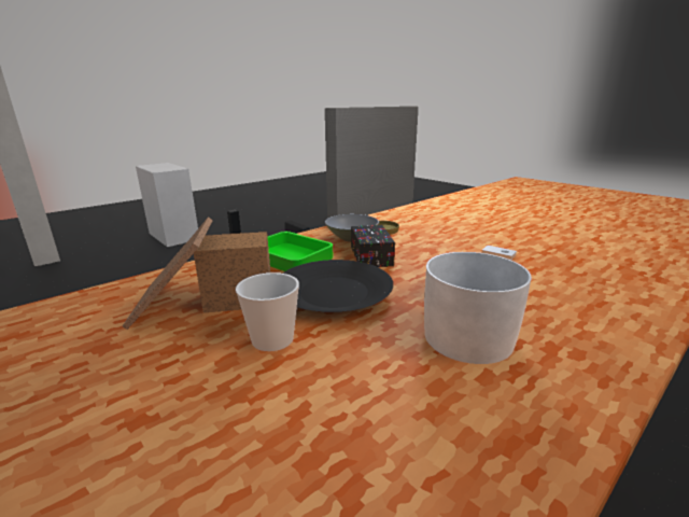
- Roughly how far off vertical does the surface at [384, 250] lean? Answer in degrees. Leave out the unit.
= 0
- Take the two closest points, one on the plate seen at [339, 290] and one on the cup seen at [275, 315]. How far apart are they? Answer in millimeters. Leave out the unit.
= 28
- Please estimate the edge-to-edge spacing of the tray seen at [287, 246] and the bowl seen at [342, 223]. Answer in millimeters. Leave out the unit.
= 54
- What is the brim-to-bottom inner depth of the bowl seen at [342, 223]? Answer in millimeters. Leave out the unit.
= 37
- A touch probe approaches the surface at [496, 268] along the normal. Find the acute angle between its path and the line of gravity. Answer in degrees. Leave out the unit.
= 90
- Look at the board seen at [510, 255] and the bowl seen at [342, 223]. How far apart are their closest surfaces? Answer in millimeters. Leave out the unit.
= 239
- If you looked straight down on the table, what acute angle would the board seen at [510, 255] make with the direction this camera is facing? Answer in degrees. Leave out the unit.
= 53
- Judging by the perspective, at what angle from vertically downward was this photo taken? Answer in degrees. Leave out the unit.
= 68
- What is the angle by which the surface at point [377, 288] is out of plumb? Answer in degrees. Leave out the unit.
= 66
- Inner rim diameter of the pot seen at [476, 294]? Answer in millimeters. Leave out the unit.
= 125
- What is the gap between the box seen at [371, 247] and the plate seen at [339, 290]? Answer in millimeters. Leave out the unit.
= 15
